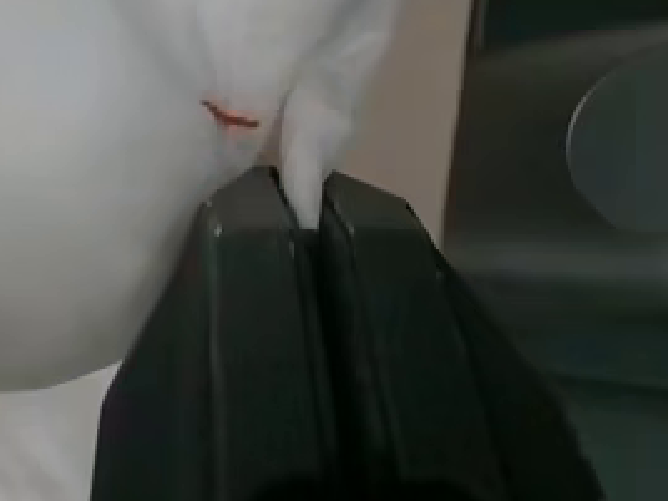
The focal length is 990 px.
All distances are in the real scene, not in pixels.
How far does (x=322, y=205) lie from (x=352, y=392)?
0.023 metres

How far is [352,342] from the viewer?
0.069 metres

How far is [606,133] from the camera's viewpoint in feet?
0.976

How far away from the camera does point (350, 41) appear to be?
9.0 centimetres

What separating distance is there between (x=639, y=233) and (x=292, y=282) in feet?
0.775

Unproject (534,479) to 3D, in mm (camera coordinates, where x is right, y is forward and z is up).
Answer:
(12, 65, -14)

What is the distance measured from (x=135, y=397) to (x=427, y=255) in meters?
0.026

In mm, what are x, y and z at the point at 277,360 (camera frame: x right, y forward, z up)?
(-4, 65, -7)

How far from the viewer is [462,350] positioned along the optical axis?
7.0 cm

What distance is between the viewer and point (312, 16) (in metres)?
0.087

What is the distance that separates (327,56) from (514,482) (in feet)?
0.137

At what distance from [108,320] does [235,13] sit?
30 millimetres

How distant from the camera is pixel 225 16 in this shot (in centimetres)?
8.6

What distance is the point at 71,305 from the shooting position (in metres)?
0.085

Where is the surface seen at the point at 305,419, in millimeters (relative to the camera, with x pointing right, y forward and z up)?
(-2, 63, -10)

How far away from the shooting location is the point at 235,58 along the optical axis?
0.283 feet

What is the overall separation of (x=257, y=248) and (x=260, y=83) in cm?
1.9

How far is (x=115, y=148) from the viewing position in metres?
0.084
